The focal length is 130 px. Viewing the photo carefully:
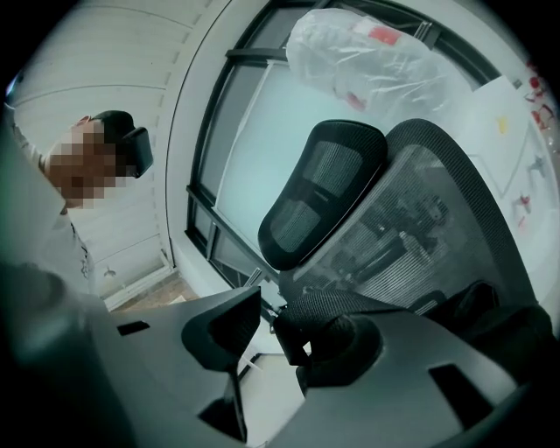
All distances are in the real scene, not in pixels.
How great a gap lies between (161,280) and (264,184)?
2.869 meters

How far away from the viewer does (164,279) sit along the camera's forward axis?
6.911 ft

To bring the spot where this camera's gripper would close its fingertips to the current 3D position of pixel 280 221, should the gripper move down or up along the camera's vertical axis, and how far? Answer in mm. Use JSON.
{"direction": "up", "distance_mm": 55}

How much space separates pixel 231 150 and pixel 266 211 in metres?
0.686

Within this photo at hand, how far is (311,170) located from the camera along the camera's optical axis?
0.262 m

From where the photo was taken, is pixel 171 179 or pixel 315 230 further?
pixel 171 179

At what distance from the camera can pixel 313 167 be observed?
0.256 m

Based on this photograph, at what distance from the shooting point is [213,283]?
5.652 feet

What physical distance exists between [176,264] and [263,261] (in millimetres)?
2299

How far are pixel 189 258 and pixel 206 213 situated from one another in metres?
0.922

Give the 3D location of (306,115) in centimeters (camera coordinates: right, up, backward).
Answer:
(18.4, 74.1, -75.6)

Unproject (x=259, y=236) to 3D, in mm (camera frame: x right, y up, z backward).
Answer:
(-54, -37, -343)

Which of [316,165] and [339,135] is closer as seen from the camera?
[339,135]

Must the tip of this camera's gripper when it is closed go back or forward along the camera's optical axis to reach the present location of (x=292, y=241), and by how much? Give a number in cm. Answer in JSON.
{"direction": "forward", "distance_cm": 19.8}

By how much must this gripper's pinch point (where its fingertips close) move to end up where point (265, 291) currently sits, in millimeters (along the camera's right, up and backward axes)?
(-201, -946, -1678)

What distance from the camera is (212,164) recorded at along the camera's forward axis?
1.443 metres

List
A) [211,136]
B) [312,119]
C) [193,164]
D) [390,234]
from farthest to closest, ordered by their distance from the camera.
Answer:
1. [193,164]
2. [211,136]
3. [312,119]
4. [390,234]

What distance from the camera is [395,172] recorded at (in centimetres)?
17.7

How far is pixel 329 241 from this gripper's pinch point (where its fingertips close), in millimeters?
202

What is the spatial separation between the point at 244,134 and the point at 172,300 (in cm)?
304.4

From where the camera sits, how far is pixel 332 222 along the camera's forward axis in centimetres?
26.1

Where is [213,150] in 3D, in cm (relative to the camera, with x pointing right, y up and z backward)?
(-79.6, 86.6, -136.7)

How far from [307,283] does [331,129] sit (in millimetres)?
336

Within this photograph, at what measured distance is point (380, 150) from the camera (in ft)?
0.538

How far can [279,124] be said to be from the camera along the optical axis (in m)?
0.865

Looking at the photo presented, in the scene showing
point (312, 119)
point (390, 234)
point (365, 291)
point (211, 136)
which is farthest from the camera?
point (211, 136)
